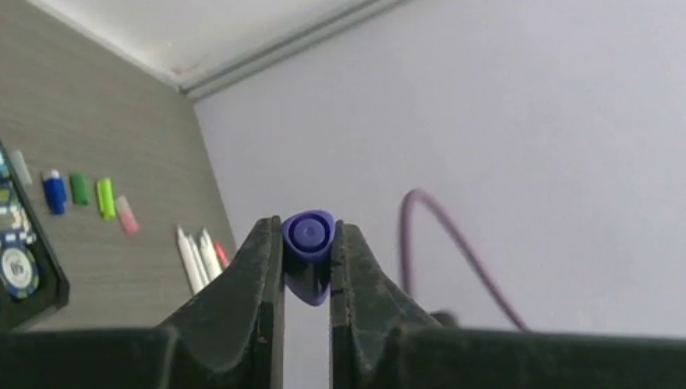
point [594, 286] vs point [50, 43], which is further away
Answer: Of point [594, 286] and point [50, 43], the more distant from the viewpoint is point [594, 286].
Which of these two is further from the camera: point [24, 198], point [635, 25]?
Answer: Of point [24, 198] and point [635, 25], the more remote from the camera is point [635, 25].
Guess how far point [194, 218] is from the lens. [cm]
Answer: The distance from the camera to point [194, 218] is 77.8 cm.
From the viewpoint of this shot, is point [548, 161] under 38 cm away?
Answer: no
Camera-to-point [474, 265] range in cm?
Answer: Point [474, 265] appears at a camera distance of 82.4 cm.
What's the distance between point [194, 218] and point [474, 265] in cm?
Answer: Point [194, 218] and point [474, 265] are 37.8 cm apart.
